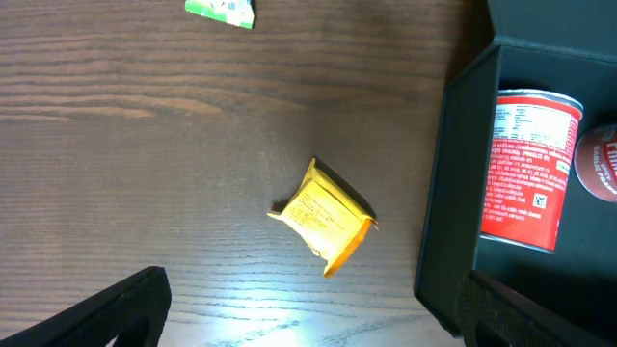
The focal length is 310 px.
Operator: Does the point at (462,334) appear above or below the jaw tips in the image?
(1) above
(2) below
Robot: 2
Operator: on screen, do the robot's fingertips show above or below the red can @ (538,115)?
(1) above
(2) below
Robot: 2
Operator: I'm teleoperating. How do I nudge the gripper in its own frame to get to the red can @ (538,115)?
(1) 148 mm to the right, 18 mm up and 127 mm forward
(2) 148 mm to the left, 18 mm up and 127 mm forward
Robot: 1
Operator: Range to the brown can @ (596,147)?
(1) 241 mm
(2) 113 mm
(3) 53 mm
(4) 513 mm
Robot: 1
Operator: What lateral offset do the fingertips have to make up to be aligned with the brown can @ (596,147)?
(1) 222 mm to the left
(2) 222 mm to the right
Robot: 2
